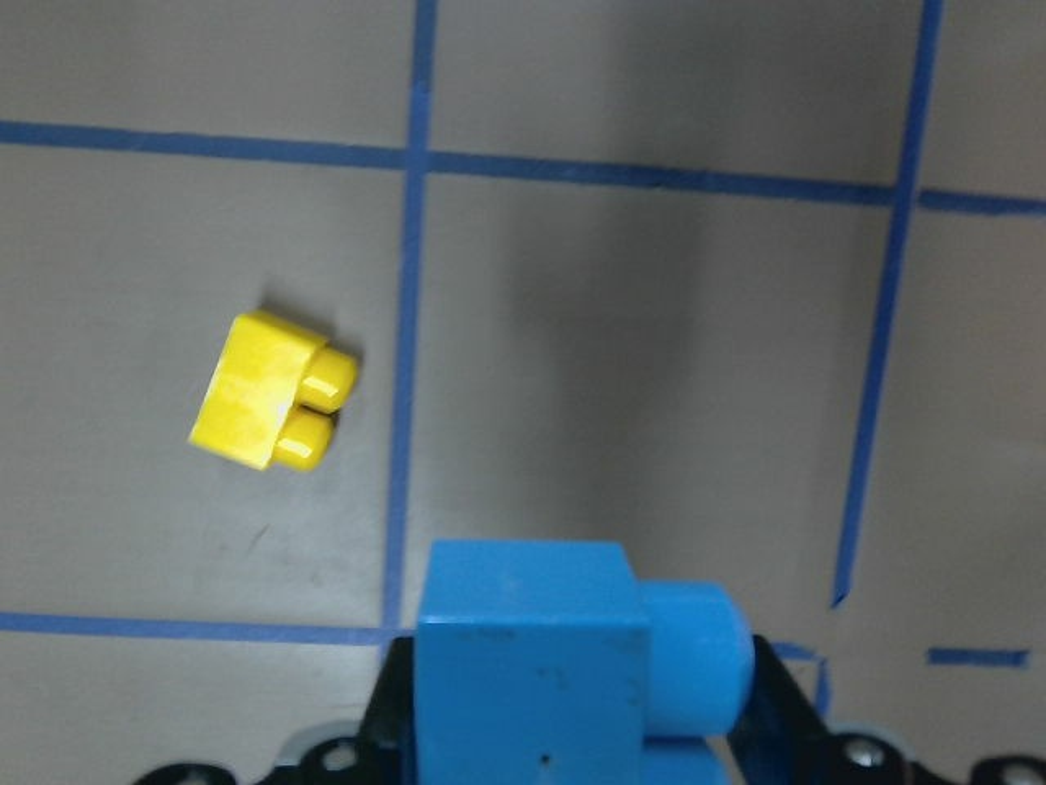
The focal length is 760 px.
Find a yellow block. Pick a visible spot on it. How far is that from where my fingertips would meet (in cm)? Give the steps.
Where the fingertips would meet: pixel (586, 667), depth ≈ 16.0 cm
Yellow block: pixel (278, 388), depth ≈ 34.4 cm
Ahead = object depth - fingertip depth = 34.4 - 16.0 = 18.4 cm
Right of the fingertips ≈ -12.5 cm
Down from the fingertips ≈ -6.1 cm
Distance = √(ahead² + right² + down²) = √(18.4² + (-12.5)² + (-6.1)²) = 23.1 cm
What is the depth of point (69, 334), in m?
0.365
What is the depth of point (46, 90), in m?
0.346
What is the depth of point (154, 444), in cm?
37.7
